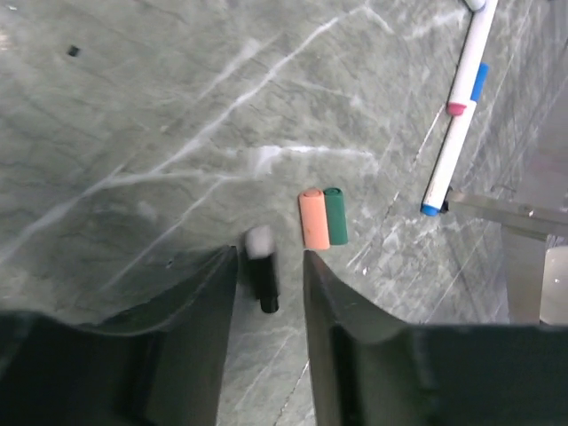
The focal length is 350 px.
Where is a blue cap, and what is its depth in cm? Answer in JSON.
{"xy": [484, 68], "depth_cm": 25.8}
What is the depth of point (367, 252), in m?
0.23
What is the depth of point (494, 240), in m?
0.44
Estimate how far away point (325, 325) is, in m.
0.08
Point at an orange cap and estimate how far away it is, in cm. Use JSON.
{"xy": [312, 201], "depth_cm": 17.0}
